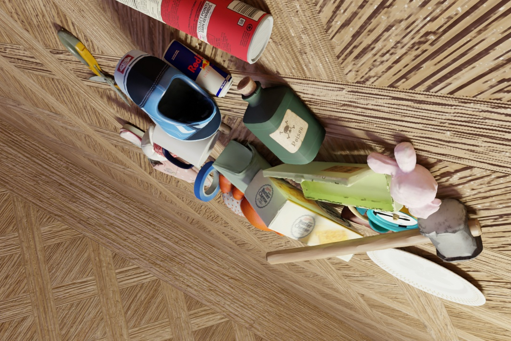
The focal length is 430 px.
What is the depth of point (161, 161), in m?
1.094
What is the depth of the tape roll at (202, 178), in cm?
98.9
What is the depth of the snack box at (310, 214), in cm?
75.5
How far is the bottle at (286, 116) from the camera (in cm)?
54.7
